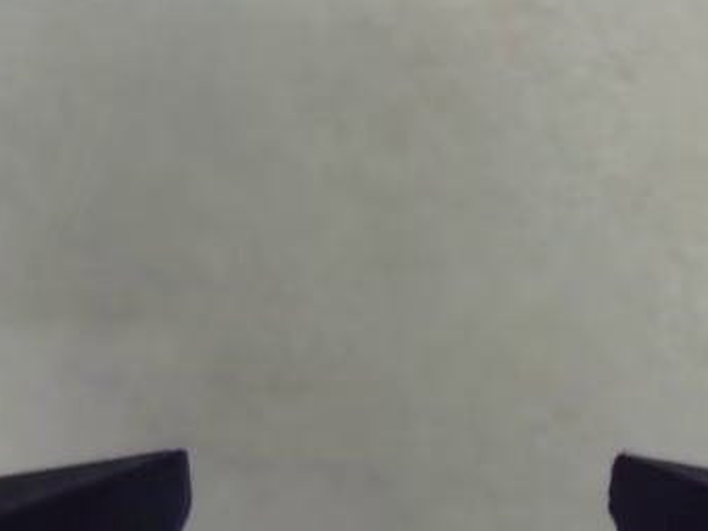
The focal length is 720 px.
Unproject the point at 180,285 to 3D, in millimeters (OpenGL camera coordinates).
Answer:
(-42, -5, -170)

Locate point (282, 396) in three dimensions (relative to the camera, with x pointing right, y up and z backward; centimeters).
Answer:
(-1.7, -3.1, -17.0)

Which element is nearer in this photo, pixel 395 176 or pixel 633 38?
pixel 395 176

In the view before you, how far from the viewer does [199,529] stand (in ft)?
0.53

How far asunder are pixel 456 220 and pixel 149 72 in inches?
3.51

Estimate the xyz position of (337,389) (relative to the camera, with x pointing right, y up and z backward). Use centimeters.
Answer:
(-0.4, -3.0, -17.3)

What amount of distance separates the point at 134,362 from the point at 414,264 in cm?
7.4

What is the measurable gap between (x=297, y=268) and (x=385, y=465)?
0.05 m

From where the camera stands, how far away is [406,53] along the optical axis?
0.632ft

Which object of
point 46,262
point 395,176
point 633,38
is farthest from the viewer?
point 633,38

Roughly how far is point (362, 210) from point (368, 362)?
1.51 inches

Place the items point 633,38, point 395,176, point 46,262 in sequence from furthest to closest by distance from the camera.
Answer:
1. point 633,38
2. point 395,176
3. point 46,262

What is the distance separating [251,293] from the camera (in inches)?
6.81

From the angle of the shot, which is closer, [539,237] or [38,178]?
[38,178]

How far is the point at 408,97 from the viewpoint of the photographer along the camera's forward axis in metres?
0.19

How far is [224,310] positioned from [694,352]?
0.446 feet

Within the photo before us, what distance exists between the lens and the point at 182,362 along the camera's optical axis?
16.7 cm

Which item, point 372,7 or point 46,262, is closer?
point 46,262

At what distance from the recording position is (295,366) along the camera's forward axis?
172mm

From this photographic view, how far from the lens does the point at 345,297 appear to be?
0.18m

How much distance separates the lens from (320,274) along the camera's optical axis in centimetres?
17.7

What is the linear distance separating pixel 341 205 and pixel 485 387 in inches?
2.33

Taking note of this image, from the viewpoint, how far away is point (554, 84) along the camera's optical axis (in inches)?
7.92
